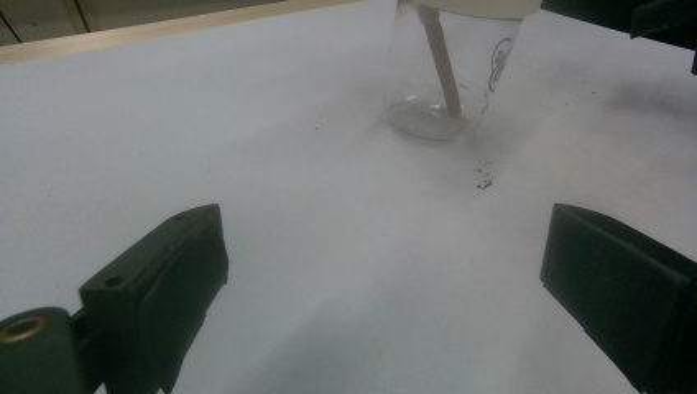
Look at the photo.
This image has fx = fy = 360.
(1) Farther one, the surface at (475, 82) or the surface at (493, 15)?
Solution: the surface at (475, 82)
(2) Between the surface at (114, 132) and the surface at (503, 325), what's the distance?
Solution: about 9.5 inches
(3) Please tell me the depth of the surface at (503, 325) as seen from the camera.
Solution: about 5.9 inches
(4) Compare the surface at (280, 53) with the surface at (439, 125): which one is closer to the camera?
Solution: the surface at (439, 125)
(5) The surface at (36, 74) or the surface at (114, 132), which one's closer?
Solution: the surface at (114, 132)
(6) Between the surface at (475, 82) and the surface at (36, 74), what's the distance?
Solution: about 12.2 inches
